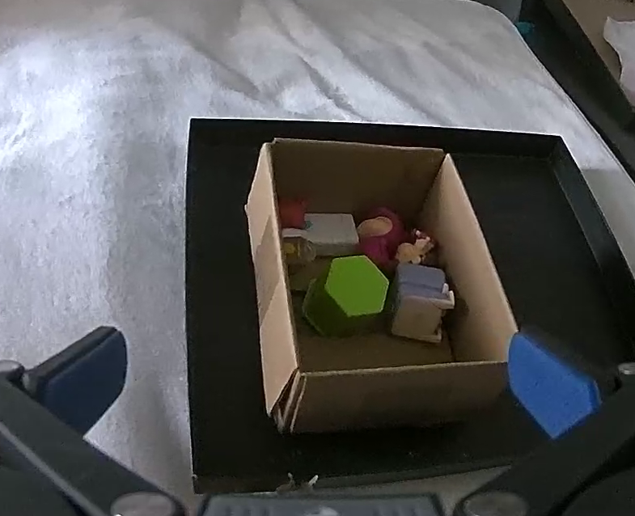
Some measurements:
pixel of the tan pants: Tan pants not found
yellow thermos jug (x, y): Not in view
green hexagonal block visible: True
